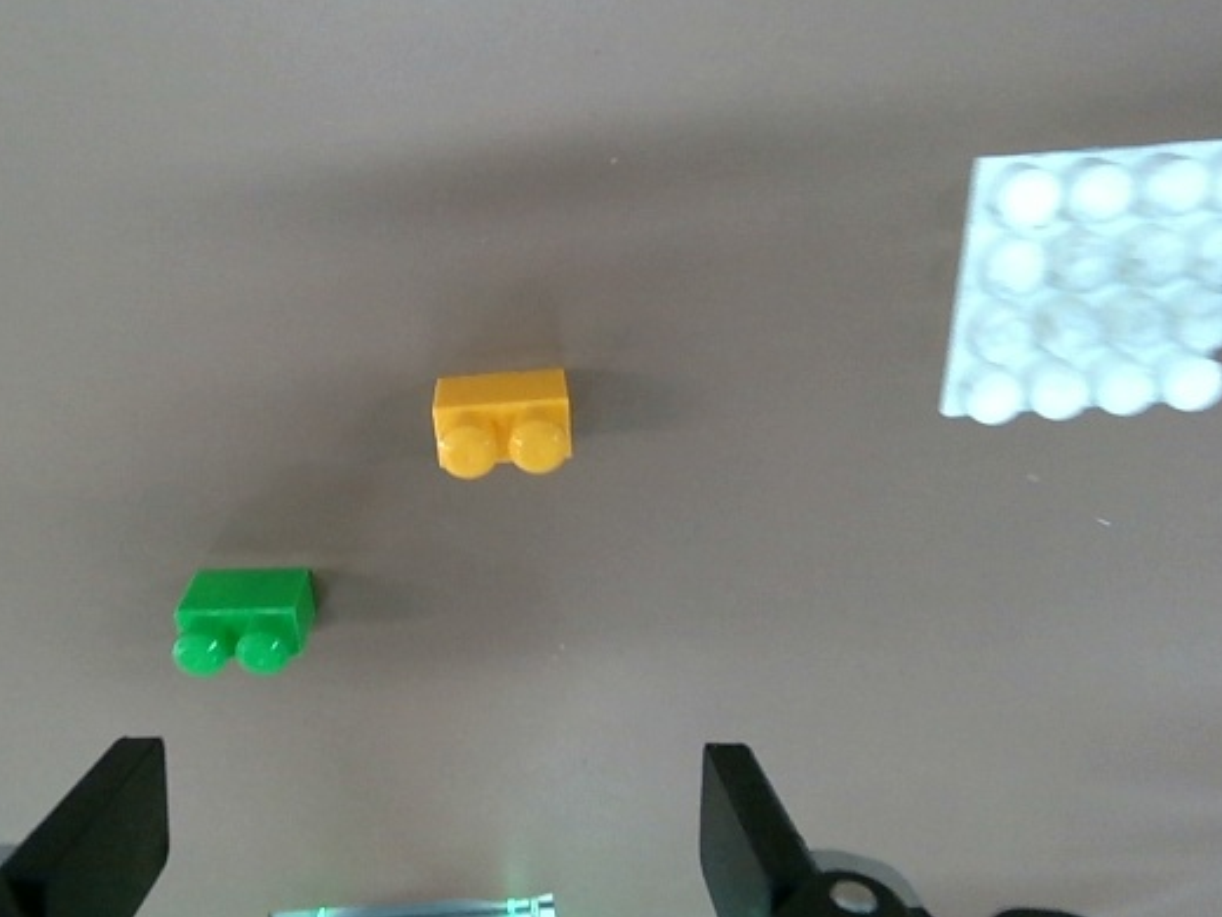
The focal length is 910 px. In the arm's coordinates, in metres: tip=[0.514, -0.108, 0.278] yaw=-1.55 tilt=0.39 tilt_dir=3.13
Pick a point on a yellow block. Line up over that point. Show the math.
Yellow block: at (504, 424)
Going straight down, the gripper lands at: (476, 268)
Offset right in the picture ≈ 0.011 m
Offset up in the picture ≈ -0.061 m
Picture right, in the arm's axes = (cos(yaw), sin(yaw)) = (cos(-1.55), sin(-1.55)) = (0.021, -1.000)
Picture up, in the arm's axes = (-sin(yaw), cos(yaw)) = (1.000, 0.021)
Move = offset right · picture right + offset up · picture up = 0.011 · (0.021, -1.000) + (-0.061) · (1.000, 0.021) = (-0.061, -0.012) m
Target = tip + move = (0.514, -0.108) + (-0.061, -0.012) = (0.453, -0.120) m
Length of the move = √((-0.061)² + (-0.012)²) = 0.062 m
Lined up before moving (within 0.02 m)? 0.062 ≥ 0.02, so no
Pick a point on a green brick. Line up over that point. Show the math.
Green brick: at (247, 621)
Going straight down, the gripper lands at: (476, 268)
Offset right in the picture ≈ -0.122 m
Offset up in the picture ≈ -0.172 m
Picture right, in the arm's axes = (cos(yaw), sin(yaw)) = (cos(-1.55), sin(-1.55)) = (0.021, -1.000)
Picture up, in the arm's axes = (-sin(yaw), cos(yaw)) = (1.000, 0.021)
Move = offset right · picture right + offset up · picture up = -0.122 · (0.021, -1.000) + (-0.172) · (1.000, 0.021) = (-0.175, 0.118) m
Target = tip + move = (0.514, -0.108) + (-0.175, 0.118) = (0.339, 0.010) m
Length of the move = √((-0.175)² + 0.118²) = 0.211 m
Lined up before moving (within 0.02 m)? 0.211 ≥ 0.02, so no
